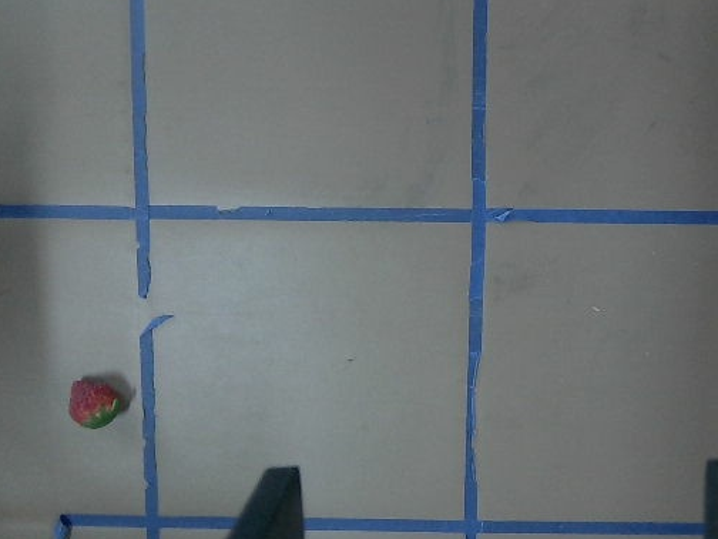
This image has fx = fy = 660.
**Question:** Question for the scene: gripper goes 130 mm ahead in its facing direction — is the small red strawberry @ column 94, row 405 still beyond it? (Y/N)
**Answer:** Y

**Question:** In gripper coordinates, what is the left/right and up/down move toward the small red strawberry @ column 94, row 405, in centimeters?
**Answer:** left 26.9 cm, down 9.2 cm

